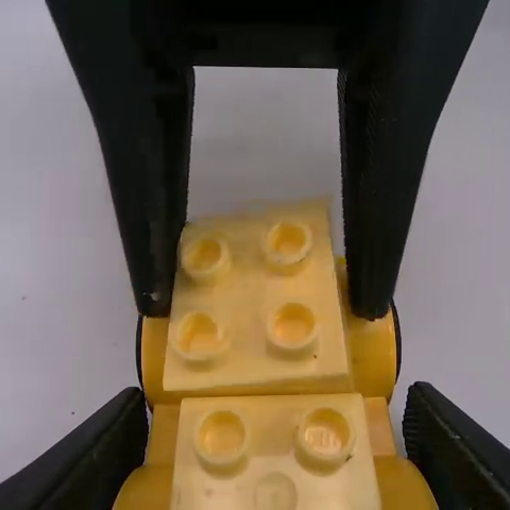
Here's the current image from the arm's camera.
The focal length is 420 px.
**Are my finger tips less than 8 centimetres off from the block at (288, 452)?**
Yes

